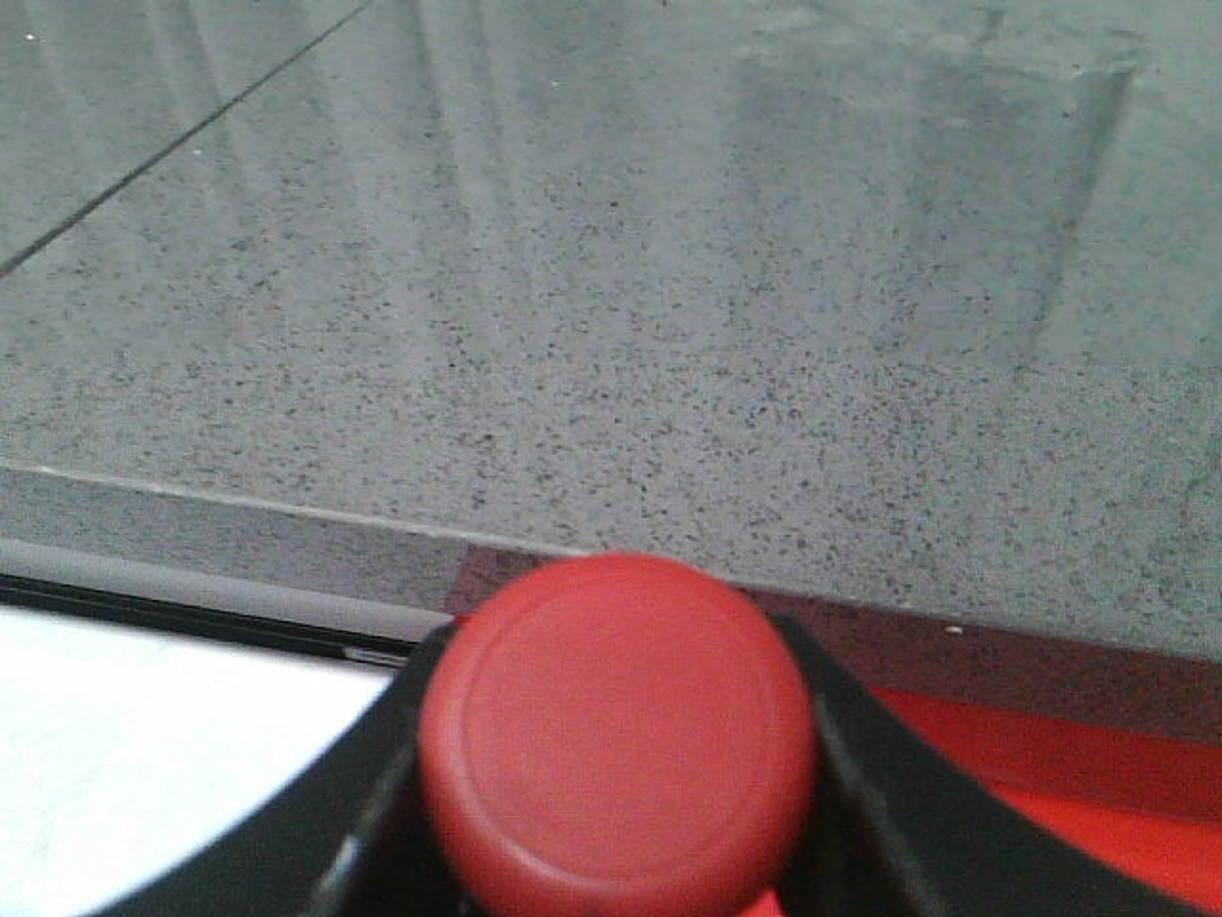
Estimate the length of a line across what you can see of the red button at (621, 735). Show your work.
Physical size ≈ 3.6 cm
Edge pixels: (421, 735), (814, 735)
Apparent size = 814 - 421 = 393 px
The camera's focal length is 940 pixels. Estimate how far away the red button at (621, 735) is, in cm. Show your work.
Depth = focal length × physical size / apparent size = 940 × 3.6 / 393 = 8.6 cm
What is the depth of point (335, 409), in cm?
33.0
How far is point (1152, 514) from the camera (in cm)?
28.8
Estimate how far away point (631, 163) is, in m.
0.48
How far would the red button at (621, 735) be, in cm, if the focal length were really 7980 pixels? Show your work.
Depth = focal length × physical size / apparent size = 7980 × 3.6 / 393 = 73.1 cm
